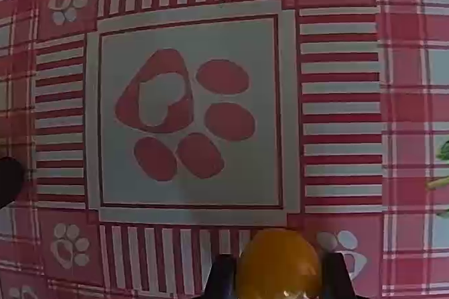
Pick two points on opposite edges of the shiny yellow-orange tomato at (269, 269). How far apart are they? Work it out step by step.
Actual size ≈ 2.3 cm
Edges: (236, 269), (320, 269)
Apparent size = 320 − 236 = 84 px
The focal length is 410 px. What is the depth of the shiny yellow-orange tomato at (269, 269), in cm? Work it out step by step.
Distance from the camera = focal length × actual size / apparent size = 410 × 2.3 / 84 = 11.2 cm
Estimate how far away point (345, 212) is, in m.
0.127
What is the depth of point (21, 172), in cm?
13.8
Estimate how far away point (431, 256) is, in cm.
12.3
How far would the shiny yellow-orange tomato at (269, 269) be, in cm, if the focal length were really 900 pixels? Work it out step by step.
Distance from the camera = focal length × actual size / apparent size = 900 × 2.3 / 84 = 24.6 cm
